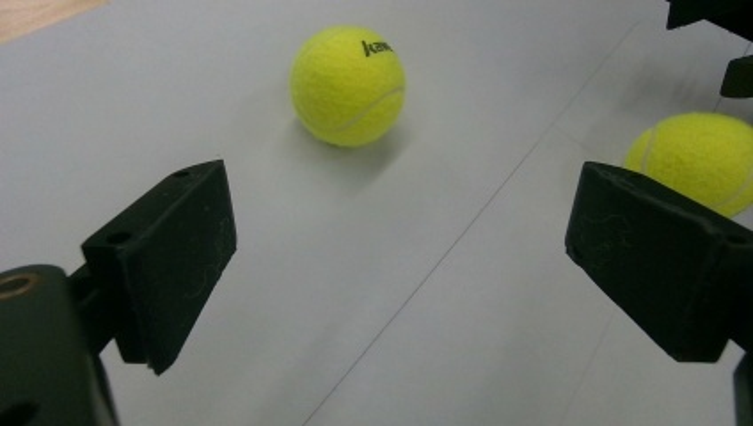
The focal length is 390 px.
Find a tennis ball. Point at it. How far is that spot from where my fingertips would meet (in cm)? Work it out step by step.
Where the fingertips would meet: pixel (393, 196), depth ≈ 10.8 cm
Tennis ball: pixel (347, 73), depth ≈ 19.2 cm
Forward = object depth − fingertip depth = 19.2 − 10.8 = 8.4 cm
Right of the fingertips ≈ -1.9 cm
Down from the fingertips ≈ -6.5 cm
Distance = √(forward² + right² + down²) = √(8.4² + (-1.9)² + (-6.5)²) = 10.8 cm
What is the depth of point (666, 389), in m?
0.20
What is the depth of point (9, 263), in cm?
18.0
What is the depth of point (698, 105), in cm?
31.6
